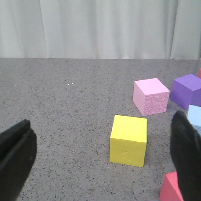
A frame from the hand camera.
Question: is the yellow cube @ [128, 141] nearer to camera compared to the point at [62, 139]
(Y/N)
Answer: Y

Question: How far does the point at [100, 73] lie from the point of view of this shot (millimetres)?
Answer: I'd say 654 mm.

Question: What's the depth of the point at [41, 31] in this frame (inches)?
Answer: The camera is 27.4 in from the point at [41, 31].

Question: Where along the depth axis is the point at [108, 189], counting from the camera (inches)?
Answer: Roughly 13.2 in.

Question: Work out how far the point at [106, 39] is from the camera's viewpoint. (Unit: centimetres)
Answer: That's 71.1 cm.

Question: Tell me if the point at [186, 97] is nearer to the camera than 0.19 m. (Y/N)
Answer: N

